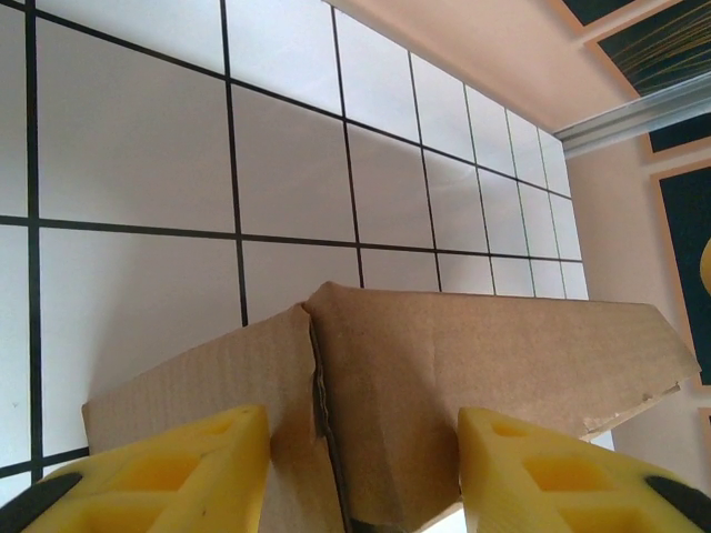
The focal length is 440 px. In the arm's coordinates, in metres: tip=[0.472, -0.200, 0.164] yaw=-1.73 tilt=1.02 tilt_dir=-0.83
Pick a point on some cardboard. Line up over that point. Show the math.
Cardboard: pixel (401, 352)
Going straight down, the gripper lands at: (359, 429)
Error right in the picture ≈ 0.006 m
Error up in the picture ≈ 0.016 m
Picture right, in the arm's axes = (cos(yaw), sin(yaw)) = (cos(-1.73), sin(-1.73)) = (-0.159, -0.987)
Picture up, in the arm's axes = (-sin(yaw), cos(yaw)) = (0.987, -0.159)
Move = error right · picture right + error up · picture up = 0.006 · (-0.159, -0.987) + 0.016 · (0.987, -0.159) = (0.015, -0.008) m
Goal = tip + move = (0.472, -0.200) + (0.015, -0.008) = (0.487, -0.208) m
Distance to move = √(0.015² + (-0.008)²) = 0.017 m
Already lined up (within 0.02 m)? 0.017 < 0.02, so yes
